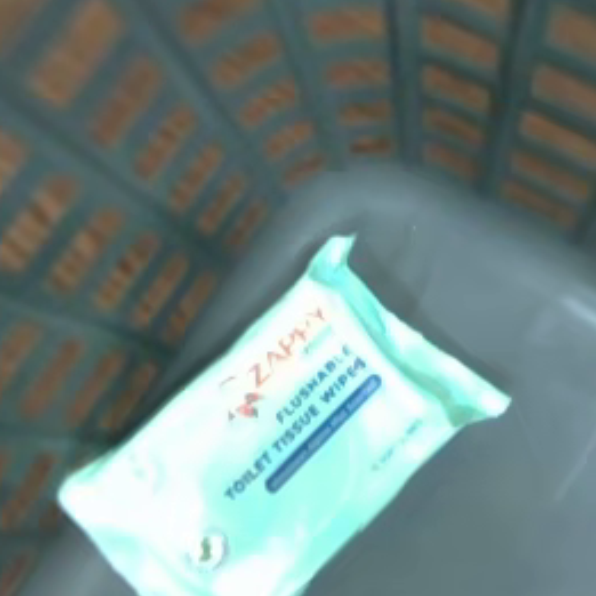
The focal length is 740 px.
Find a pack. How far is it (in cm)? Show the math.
Pixel: (266, 464)
Opposite edges: (201, 372), (357, 532)
Apparent size = √((357 − 201)² + (532 − 372)²) = 223 px
Physical size ≈ 7.2 cm
Depth = focal length × physical size ÷ apparent size = 740 × 7.2 ÷ 223 = 23.9 cm
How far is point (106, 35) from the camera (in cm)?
16.5
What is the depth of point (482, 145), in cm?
22.4
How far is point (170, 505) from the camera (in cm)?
25.1
